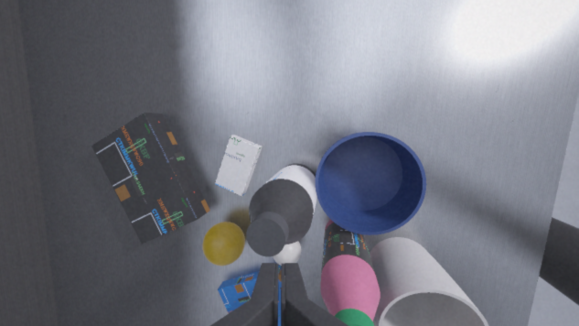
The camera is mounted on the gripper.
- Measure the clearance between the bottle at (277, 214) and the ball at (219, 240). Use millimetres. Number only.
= 67
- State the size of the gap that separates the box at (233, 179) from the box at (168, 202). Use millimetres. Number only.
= 36
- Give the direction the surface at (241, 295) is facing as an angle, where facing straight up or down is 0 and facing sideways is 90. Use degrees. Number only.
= 0
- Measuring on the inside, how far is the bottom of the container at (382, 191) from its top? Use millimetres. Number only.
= 51
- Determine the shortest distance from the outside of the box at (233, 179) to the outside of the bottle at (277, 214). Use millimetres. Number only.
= 33
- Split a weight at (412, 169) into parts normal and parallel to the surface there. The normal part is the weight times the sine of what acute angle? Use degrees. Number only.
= 4
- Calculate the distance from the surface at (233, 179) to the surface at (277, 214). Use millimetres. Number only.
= 151
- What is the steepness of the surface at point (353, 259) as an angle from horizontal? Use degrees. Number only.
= 90
